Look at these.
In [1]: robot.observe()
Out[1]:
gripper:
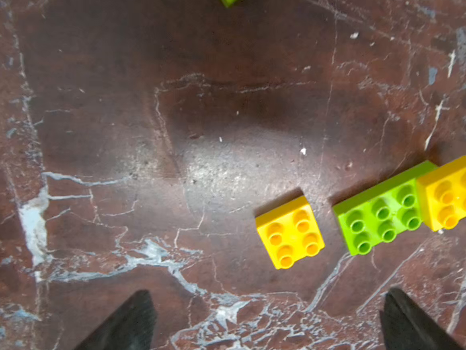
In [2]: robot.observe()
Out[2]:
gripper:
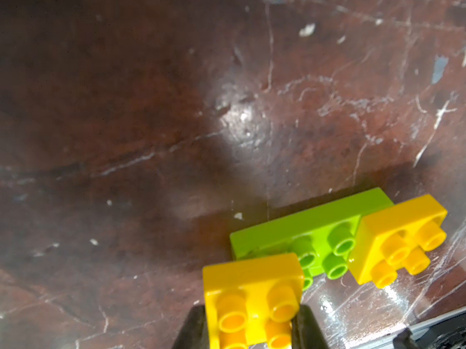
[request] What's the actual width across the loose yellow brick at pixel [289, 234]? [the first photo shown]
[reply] 3.2 cm
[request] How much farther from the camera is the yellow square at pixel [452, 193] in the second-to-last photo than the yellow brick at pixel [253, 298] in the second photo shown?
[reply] 6.2 cm
